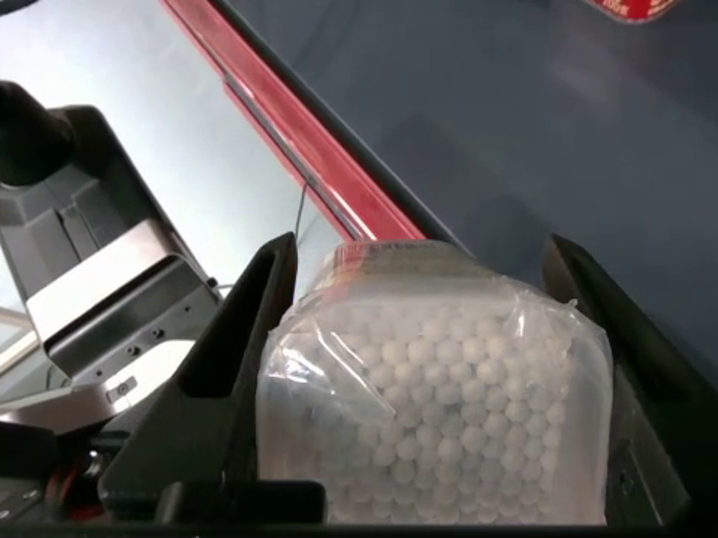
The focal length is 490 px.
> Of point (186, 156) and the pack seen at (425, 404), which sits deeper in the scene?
point (186, 156)
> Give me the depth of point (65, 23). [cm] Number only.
204.8
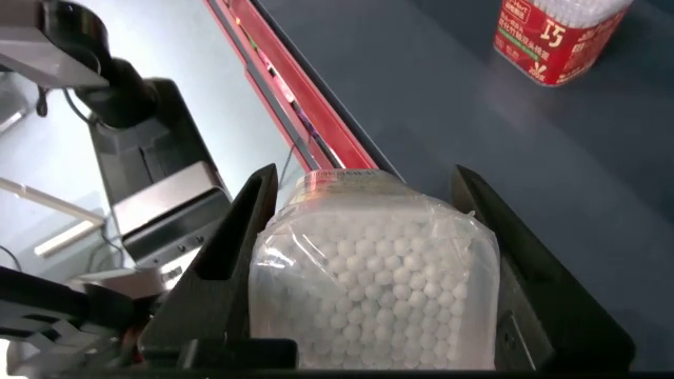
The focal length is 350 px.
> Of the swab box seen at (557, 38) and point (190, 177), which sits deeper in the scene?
point (190, 177)
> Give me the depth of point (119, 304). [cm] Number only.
32.5
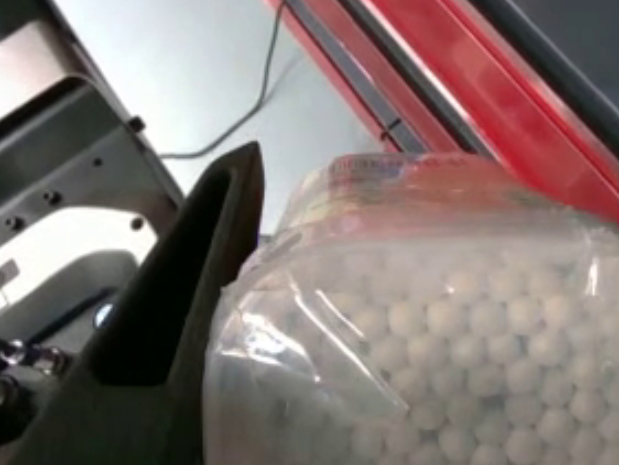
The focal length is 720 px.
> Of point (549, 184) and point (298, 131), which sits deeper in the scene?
point (298, 131)
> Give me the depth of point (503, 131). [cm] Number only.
22.0
